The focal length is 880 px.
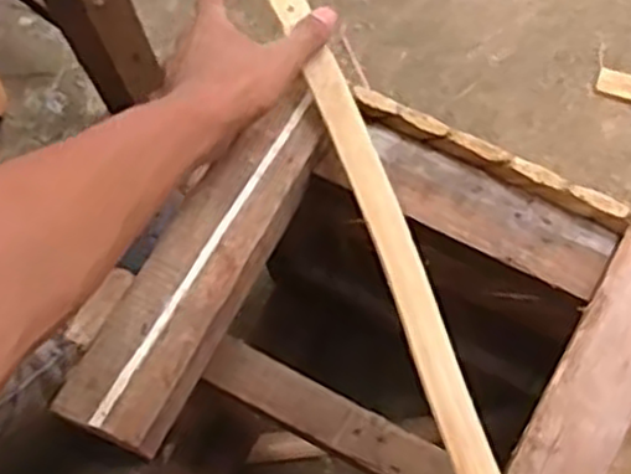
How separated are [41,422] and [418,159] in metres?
0.506

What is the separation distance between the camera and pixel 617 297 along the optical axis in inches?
22.38

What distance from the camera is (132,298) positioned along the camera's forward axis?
23.19 inches

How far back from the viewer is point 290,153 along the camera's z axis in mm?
628

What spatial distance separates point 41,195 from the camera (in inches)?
16.01

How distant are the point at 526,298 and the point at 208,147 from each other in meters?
0.409

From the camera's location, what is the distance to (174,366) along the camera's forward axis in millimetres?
571

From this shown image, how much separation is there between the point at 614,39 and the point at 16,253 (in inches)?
34.65

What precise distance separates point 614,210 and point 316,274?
0.358m

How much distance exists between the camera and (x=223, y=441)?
86.5 cm

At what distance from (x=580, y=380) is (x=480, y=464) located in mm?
88

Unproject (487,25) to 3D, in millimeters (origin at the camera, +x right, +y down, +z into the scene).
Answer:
(216, -262, 1089)

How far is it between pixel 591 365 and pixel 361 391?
1.172ft

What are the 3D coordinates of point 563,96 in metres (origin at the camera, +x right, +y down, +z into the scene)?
(0.301, -0.170, 1.045)

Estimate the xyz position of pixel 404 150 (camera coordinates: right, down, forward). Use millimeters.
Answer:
(66, -62, 641)

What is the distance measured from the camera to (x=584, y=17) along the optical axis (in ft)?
3.551

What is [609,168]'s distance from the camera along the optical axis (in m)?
1.013

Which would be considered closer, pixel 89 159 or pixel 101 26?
pixel 89 159

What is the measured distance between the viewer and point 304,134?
0.634m
